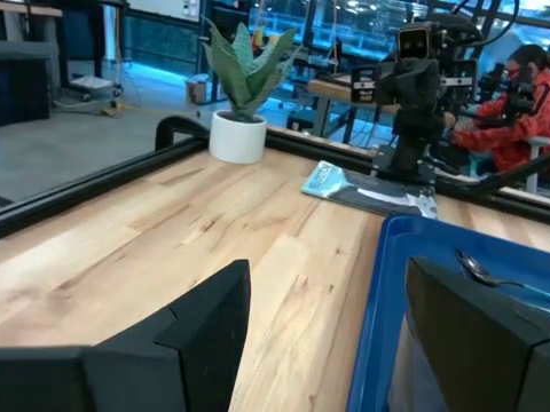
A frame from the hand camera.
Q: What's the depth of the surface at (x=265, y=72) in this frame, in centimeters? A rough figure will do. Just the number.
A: 60
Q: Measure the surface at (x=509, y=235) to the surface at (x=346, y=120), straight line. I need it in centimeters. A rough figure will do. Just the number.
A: 262
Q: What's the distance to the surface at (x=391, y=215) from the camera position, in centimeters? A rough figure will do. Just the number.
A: 52
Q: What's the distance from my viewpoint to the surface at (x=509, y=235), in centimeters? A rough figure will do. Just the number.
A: 58
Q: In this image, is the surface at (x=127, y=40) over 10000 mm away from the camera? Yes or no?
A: no
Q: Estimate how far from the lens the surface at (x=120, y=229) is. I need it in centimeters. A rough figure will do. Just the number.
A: 41
